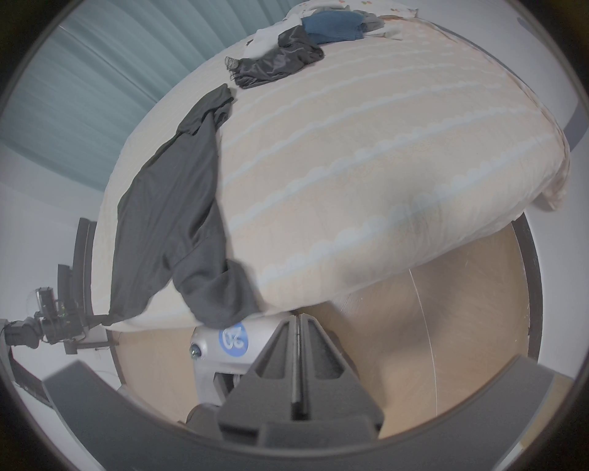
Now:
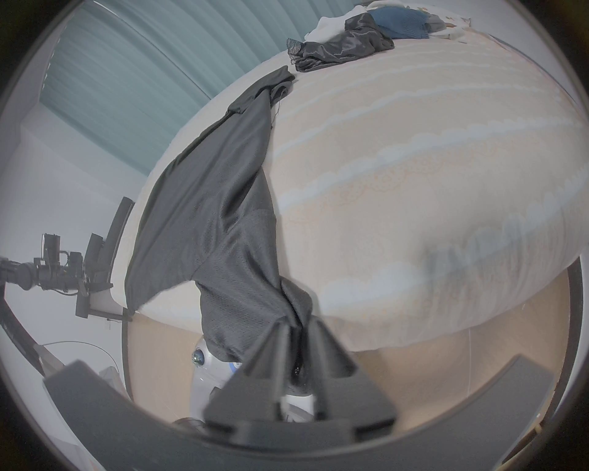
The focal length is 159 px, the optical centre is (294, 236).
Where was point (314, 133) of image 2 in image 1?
[249, 167]
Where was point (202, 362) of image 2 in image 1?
[199, 354]
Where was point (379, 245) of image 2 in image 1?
[286, 245]
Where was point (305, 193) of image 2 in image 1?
[246, 217]
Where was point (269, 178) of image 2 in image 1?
[220, 204]
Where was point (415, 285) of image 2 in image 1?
[308, 265]
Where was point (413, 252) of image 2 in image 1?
[304, 247]
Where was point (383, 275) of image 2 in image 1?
[290, 261]
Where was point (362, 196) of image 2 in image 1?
[277, 217]
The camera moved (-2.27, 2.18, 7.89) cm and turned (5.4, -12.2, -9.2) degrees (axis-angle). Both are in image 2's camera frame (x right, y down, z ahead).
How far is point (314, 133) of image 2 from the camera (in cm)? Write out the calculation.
Match in image 1: (249, 167)
Lens distortion: too large to triangulate
Depth by eye ≈ 14.1 cm
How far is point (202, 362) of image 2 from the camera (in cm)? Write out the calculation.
Match in image 1: (199, 354)
Lens distortion: too large to triangulate
Depth by eye ≈ 28.8 cm
